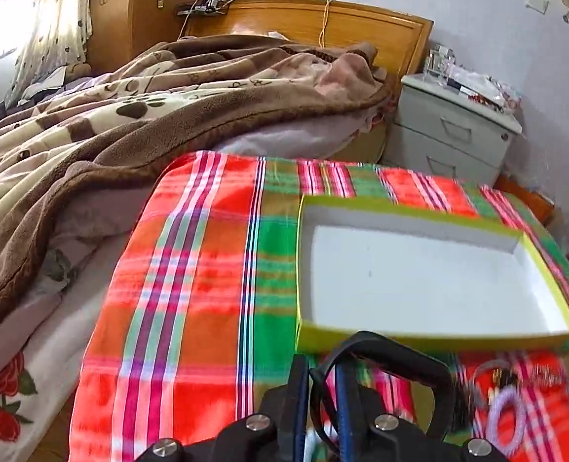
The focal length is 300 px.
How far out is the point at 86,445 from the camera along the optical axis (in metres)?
0.127

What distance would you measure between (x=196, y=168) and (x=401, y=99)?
74.9 cm

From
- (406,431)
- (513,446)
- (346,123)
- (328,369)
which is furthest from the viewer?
(346,123)

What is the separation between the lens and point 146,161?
1.438 ft

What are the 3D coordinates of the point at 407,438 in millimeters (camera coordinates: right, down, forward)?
(29, 50, 56)

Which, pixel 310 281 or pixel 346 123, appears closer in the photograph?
pixel 310 281

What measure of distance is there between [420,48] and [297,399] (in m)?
1.354

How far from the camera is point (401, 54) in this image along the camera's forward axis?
1062mm

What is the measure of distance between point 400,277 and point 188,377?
19.4 centimetres

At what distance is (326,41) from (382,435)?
151.7 centimetres

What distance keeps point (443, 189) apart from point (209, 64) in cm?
94.4

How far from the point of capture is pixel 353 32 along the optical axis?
44.83 inches

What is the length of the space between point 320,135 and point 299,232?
0.455m

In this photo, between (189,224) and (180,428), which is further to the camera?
(189,224)

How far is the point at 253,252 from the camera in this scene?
0.881 ft

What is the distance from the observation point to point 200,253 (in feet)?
0.860

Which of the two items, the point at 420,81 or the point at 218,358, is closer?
the point at 218,358

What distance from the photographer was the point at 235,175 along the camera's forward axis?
36.0 cm

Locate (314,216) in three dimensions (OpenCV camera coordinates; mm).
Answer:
(30, -14, 300)

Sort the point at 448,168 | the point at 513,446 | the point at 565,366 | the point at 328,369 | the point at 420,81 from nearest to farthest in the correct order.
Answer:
1. the point at 328,369
2. the point at 513,446
3. the point at 565,366
4. the point at 420,81
5. the point at 448,168

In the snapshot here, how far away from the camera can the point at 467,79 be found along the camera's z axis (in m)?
0.846

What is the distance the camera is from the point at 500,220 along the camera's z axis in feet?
1.170

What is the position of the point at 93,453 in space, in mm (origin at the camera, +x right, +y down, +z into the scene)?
(-128, 129, 124)
